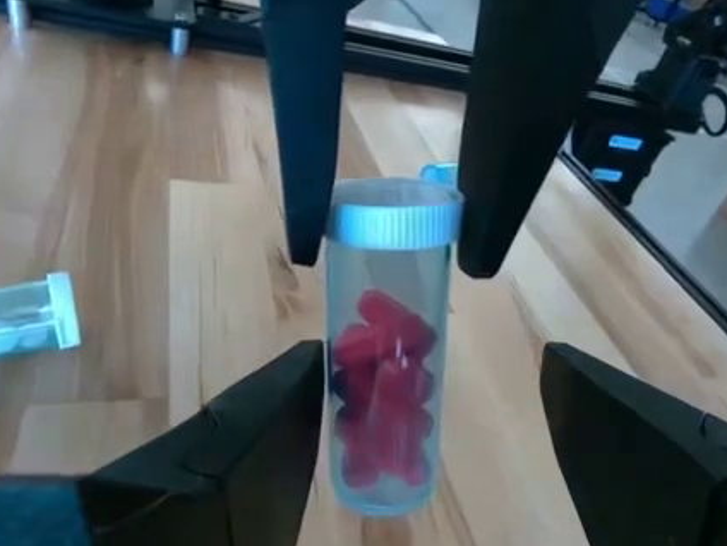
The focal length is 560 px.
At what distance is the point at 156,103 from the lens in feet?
1.197

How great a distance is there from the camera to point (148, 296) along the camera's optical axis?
0.774 feet

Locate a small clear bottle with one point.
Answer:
(388,380)

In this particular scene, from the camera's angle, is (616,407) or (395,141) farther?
(395,141)

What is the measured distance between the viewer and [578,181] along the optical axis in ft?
1.469

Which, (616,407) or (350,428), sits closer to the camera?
(616,407)

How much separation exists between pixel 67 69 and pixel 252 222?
0.189 meters

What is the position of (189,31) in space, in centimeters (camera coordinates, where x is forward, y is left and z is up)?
(43.9, 13.5, 18.8)

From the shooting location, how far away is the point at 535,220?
37.5cm

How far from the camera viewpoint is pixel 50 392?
191 mm

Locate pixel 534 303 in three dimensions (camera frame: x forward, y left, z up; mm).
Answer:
(300, -94, -16)

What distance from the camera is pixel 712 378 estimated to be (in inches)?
11.36

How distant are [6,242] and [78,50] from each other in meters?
0.219

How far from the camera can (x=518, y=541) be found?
0.189 m

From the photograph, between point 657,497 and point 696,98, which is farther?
point 696,98

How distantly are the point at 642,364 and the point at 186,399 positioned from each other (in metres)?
0.224

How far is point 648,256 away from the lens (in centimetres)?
37.7

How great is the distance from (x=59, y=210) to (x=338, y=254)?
0.720ft
